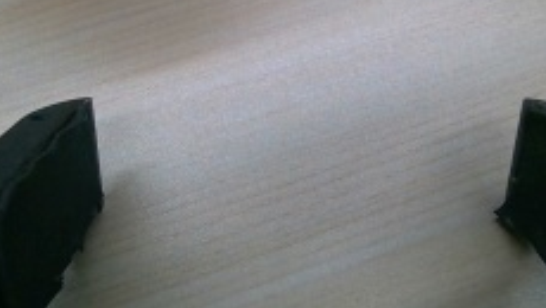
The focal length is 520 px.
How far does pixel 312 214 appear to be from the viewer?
106 millimetres

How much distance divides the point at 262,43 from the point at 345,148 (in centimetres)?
3.2

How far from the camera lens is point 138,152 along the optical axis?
0.362ft

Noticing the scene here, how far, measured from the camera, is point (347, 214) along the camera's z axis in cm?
10.6

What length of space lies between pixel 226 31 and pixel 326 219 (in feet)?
0.165

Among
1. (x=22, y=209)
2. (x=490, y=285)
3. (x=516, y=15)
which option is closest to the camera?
(x=22, y=209)

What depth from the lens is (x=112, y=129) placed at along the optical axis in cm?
11.2

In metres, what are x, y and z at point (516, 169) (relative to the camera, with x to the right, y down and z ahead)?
(0.042, 0.003, 0.092)

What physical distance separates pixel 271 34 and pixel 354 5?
0.073 feet

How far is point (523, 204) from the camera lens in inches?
3.77

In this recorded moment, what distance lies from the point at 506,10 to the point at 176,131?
0.280 feet

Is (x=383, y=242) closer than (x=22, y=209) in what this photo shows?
No

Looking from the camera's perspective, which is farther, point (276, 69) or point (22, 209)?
point (276, 69)

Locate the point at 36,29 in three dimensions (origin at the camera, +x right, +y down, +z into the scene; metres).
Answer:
(-0.058, -0.030, 0.121)

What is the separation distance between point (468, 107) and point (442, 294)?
4.1cm

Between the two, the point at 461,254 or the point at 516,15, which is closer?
the point at 461,254

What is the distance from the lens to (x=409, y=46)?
12.1cm

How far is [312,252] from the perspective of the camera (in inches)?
4.07

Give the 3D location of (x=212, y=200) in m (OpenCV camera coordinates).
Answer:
(-0.012, 0.009, 0.107)

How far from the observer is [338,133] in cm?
11.3

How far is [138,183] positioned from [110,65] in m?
0.030

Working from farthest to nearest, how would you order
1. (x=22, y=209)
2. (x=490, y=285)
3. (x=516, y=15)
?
(x=516, y=15) → (x=490, y=285) → (x=22, y=209)

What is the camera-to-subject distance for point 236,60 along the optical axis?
119mm
